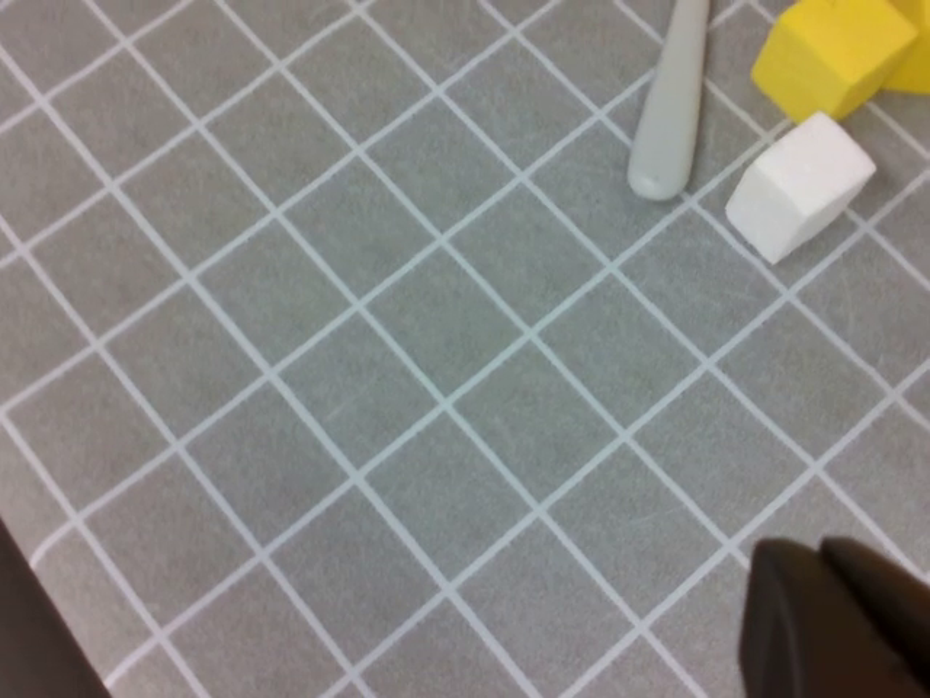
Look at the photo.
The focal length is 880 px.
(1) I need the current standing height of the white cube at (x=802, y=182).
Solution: I'd say 1.4 in.
